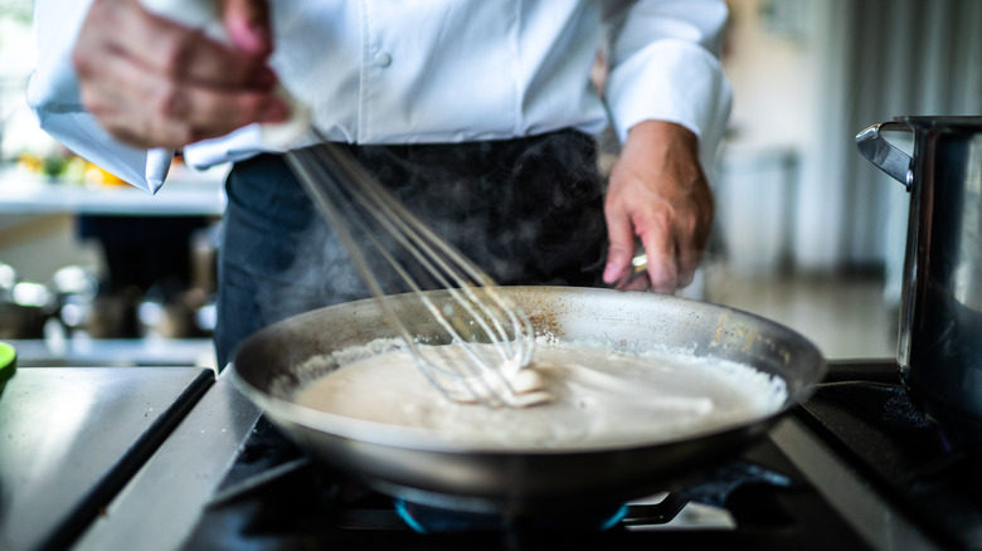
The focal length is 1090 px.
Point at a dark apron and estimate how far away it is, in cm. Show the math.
Pixel: (446, 191)
Edges: (219, 259), (601, 188)
Span in the image = sqrt((601 - 219)**2 + (259 - 188)**2) = 389 px
Actual span ~ 25.6 cm
Depth = focal length * actual span / span in the image = 1090 * 25.6 / 389 = 71.7 cm
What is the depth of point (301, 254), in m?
0.714
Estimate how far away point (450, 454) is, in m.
0.399
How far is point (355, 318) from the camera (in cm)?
60.3
